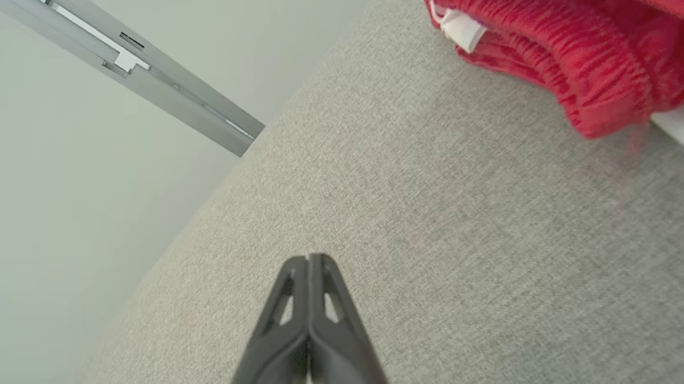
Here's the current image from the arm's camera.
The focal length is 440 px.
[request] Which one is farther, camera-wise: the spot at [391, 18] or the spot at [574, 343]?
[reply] the spot at [391, 18]
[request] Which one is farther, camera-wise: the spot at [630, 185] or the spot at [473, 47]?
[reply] the spot at [473, 47]
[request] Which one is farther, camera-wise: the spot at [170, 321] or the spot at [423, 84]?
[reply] the spot at [170, 321]
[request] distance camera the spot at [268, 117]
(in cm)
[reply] 74.3 cm
